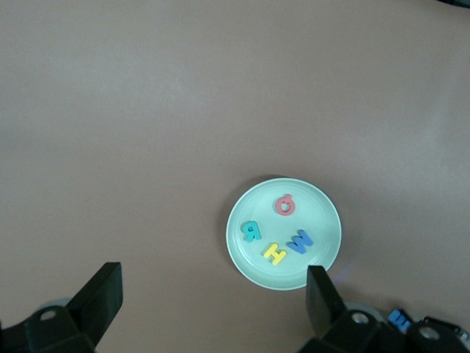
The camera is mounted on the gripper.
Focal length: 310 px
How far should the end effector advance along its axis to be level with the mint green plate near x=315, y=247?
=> 388 millimetres from the fingertips.
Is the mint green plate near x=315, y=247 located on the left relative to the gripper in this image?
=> no
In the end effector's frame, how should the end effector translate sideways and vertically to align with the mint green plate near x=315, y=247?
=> Shift 155 millimetres right and 125 millimetres down.
